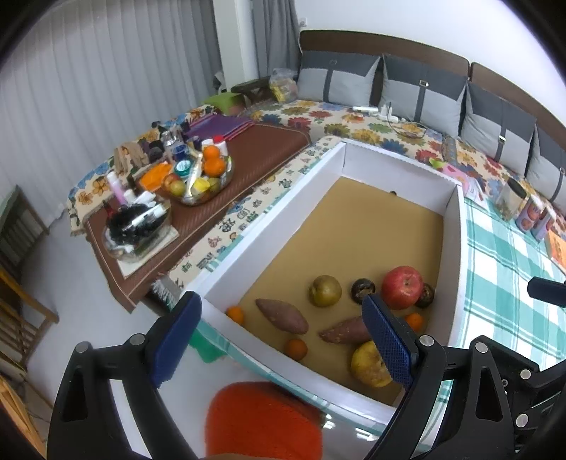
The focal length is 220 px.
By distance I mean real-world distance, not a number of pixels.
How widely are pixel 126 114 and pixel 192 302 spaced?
2.887 metres

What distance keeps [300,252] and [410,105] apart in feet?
4.122

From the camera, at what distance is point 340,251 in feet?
1.292

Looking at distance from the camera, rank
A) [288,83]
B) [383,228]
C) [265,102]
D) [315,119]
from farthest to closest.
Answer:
[265,102], [288,83], [315,119], [383,228]

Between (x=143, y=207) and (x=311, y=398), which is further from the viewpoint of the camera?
(x=143, y=207)

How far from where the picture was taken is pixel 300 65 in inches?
50.11

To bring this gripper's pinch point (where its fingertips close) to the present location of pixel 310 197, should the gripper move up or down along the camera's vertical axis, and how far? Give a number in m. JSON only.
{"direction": "up", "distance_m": 0.106}

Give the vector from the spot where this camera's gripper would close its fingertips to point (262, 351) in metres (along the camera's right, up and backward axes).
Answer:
(-0.018, -0.084, -0.068)

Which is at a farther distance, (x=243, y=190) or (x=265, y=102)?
(x=265, y=102)

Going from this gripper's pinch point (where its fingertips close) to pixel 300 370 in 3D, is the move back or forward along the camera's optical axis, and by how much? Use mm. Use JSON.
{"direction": "forward", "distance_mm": 52}

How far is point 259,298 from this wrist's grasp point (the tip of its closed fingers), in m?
0.225

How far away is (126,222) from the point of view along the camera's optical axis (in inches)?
19.95

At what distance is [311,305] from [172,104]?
304.1 cm

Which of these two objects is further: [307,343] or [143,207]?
[143,207]

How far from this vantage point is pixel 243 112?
1232mm

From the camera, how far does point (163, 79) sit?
1.939m

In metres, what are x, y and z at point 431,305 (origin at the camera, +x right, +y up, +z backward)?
(0.261, -0.124, -0.297)

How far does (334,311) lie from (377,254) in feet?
0.472

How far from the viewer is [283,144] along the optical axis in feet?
2.824

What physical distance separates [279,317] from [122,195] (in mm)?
705

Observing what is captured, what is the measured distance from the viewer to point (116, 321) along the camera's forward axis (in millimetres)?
1090

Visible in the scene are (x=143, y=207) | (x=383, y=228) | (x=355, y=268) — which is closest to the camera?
(x=355, y=268)

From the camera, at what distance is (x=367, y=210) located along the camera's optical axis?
45.8 centimetres

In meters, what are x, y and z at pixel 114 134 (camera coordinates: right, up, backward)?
(-1.977, 1.181, -1.847)

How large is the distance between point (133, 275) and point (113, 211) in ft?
1.054

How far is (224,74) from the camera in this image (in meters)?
1.449

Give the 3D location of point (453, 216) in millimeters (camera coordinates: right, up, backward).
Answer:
(357, 37, -346)
